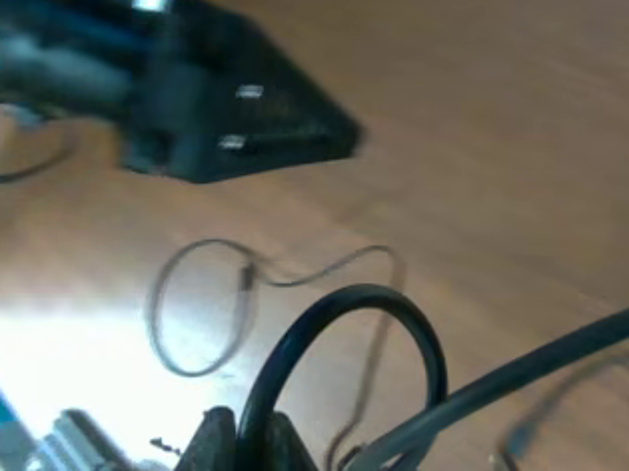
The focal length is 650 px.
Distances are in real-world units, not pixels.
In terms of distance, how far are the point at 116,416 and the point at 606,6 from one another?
577mm

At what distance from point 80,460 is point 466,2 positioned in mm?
566

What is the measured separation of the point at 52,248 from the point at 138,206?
0.455 ft

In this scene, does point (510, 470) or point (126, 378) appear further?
point (126, 378)

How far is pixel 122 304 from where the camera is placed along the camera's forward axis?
2.240ft

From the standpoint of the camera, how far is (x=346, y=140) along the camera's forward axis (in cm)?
28.0

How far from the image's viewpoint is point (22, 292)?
2.507 feet

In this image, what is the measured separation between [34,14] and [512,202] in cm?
39.6

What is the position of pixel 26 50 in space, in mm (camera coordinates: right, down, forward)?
(-100, -64, 214)

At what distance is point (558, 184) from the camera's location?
504mm

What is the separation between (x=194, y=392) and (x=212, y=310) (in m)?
0.079

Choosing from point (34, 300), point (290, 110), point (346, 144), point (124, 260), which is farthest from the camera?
point (34, 300)

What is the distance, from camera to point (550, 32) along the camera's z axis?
1.752 ft

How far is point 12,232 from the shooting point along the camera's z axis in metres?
0.799

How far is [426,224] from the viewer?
0.545 meters

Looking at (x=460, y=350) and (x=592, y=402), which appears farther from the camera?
(x=460, y=350)

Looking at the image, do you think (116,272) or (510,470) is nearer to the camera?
(510,470)

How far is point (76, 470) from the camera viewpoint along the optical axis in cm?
63.0

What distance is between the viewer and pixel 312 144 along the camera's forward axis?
0.272 meters

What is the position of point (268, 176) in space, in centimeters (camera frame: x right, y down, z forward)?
(-4.6, -5.8, 63.1)

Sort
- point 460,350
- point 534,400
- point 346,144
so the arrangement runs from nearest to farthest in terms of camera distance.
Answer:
point 346,144
point 534,400
point 460,350

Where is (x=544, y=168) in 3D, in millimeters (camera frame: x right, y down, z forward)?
(174, -52, 512)

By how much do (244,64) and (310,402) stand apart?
0.382m
